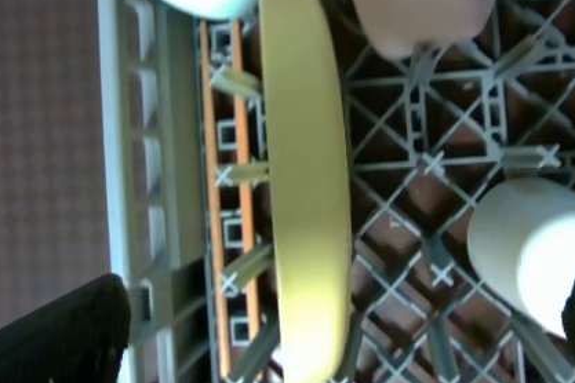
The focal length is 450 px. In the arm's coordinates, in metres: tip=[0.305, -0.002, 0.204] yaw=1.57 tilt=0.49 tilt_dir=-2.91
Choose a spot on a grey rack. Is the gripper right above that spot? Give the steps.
Grey rack: pixel (481, 150)
Spot straight below the gripper: (357, 265)
Error right in the picture ≈ 0.069 m
Error up in the picture ≈ 0.044 m
Picture right, in the arm's axes = (cos(yaw), sin(yaw)) = (cos(1.57), sin(1.57)) = (0.001, 1.000)
Picture up, in the arm's axes = (-sin(yaw), cos(yaw)) = (-1.000, 0.001)
Move = error right × picture right + error up × picture up = 0.069 × (0.001, 1.000) + 0.044 × (-1.000, 0.001) = (-0.044, 0.069) m
New position = tip + move = (0.305, -0.002) + (-0.044, 0.069) = (0.261, 0.067) m
Length of the move = √((-0.044)² + 0.069²) = 0.082 m
Lined up (within 0.02 m)? 0.082 ≥ 0.02, so no
